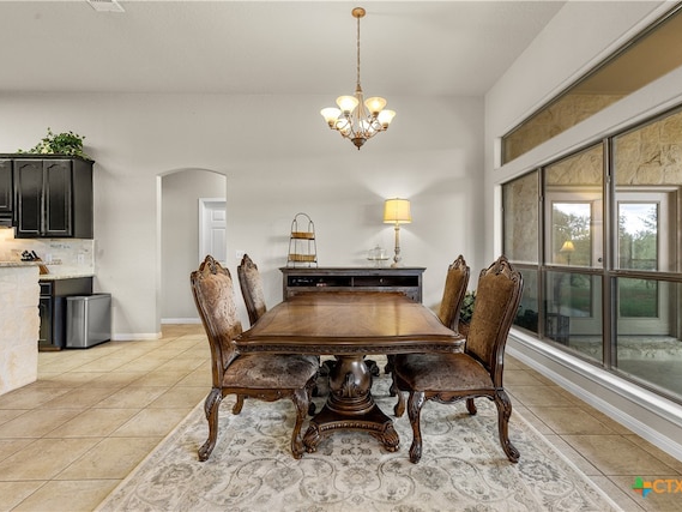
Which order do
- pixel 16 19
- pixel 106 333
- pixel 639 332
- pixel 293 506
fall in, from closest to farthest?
1. pixel 293 506
2. pixel 639 332
3. pixel 16 19
4. pixel 106 333

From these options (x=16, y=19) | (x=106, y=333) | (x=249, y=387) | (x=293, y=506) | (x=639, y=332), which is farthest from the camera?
(x=106, y=333)

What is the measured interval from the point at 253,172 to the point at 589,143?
3.66 metres

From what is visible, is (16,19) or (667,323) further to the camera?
(16,19)

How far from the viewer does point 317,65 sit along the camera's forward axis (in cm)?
390

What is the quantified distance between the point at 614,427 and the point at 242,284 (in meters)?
2.62

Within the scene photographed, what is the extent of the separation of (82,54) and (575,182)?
5.00 meters

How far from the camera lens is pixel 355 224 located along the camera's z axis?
4641mm

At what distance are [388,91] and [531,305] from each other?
10.2ft

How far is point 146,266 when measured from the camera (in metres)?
4.70

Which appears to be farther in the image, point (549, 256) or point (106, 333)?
point (106, 333)

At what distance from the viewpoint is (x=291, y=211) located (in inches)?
183

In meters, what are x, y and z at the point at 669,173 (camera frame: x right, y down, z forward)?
(1.95, -0.49, 2.03)

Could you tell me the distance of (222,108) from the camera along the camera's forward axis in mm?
4649

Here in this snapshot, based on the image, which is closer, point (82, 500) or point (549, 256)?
point (82, 500)

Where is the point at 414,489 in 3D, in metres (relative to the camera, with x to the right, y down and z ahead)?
(0.34, 1.07, 1.60)

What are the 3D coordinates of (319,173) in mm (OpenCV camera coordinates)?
(-278, -1089, 4634)

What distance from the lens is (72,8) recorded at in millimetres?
3065

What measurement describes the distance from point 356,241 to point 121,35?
3244mm

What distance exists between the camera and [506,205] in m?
4.30

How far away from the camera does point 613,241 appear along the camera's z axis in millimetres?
2447

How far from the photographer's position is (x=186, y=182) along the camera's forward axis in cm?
567

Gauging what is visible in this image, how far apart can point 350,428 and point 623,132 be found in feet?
8.68
